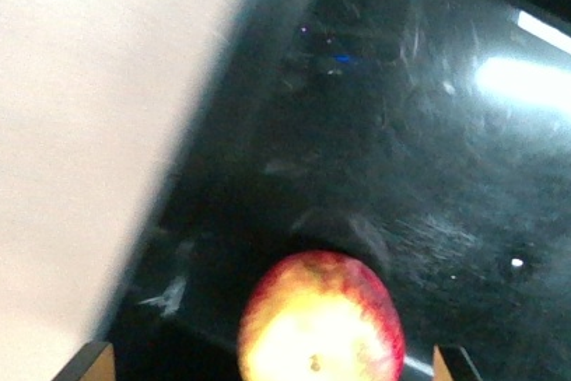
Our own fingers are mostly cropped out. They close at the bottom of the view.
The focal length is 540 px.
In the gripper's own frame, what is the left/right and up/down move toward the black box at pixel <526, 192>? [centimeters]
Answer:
Right: 11.8 cm, then up: 4.2 cm.
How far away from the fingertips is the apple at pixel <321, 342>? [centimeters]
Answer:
6.9 cm.
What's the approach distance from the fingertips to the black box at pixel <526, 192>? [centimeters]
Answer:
10.7 cm.
